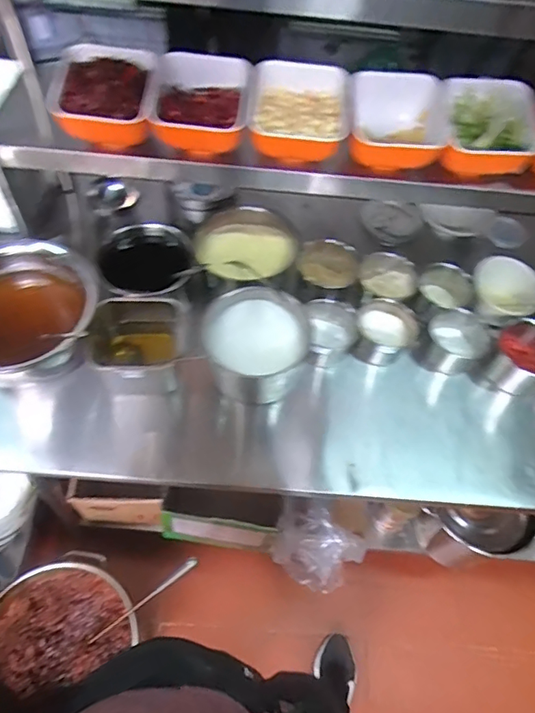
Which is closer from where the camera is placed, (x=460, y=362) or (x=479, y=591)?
(x=460, y=362)

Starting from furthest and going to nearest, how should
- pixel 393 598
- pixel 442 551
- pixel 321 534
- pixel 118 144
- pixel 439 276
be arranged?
pixel 393 598
pixel 442 551
pixel 321 534
pixel 439 276
pixel 118 144

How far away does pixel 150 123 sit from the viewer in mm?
790

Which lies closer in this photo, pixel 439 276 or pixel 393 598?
pixel 439 276

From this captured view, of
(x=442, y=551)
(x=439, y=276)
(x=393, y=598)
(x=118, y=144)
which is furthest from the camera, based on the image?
(x=393, y=598)

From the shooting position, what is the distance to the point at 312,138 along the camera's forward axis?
0.82m

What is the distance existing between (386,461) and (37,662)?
0.93 meters

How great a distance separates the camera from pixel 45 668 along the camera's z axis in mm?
1136

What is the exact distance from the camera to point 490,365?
1.01 metres

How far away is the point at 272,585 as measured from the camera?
1.47m

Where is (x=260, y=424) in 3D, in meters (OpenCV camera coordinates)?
(-0.014, 0.135, 0.963)

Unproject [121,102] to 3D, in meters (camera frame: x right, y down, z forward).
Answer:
(-0.250, -0.436, 0.835)

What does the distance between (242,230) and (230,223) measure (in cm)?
2.9

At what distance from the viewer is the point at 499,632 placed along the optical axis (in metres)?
1.47

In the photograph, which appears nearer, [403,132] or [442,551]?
[403,132]

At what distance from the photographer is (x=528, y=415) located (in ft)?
3.47

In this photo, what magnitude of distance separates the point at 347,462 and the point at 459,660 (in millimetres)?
971

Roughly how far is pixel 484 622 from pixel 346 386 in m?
1.03

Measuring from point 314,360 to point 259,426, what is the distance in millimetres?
177

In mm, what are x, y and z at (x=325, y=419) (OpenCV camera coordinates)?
(112, 123, 948)

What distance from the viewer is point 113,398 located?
0.96 meters

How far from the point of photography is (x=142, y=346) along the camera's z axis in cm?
96.2

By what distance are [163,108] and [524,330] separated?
2.638 ft
